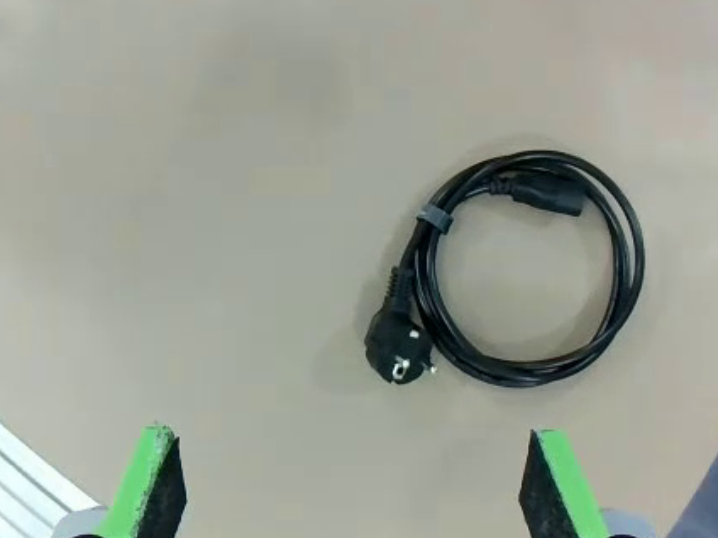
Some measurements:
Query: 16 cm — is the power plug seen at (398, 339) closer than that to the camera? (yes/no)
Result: No
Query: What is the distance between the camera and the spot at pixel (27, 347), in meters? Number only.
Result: 0.385
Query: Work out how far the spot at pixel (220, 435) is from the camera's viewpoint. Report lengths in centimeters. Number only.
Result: 38.1
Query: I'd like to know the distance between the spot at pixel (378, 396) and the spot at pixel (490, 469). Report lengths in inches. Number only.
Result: 3.5
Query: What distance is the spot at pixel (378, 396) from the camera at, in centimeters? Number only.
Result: 38.2
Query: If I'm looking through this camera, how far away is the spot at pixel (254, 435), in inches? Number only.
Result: 15.0
